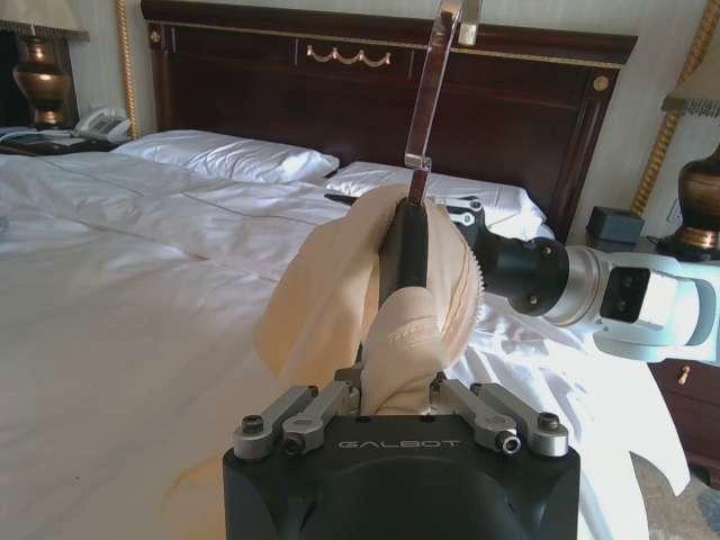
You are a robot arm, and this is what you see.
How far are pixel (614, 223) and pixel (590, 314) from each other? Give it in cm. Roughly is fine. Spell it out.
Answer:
one hundred twenty-two centimetres
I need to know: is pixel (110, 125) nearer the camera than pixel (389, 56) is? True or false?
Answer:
false
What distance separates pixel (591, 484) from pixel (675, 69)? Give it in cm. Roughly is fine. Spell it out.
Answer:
one hundred forty-six centimetres
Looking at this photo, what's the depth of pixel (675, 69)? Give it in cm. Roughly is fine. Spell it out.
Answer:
one hundred forty centimetres
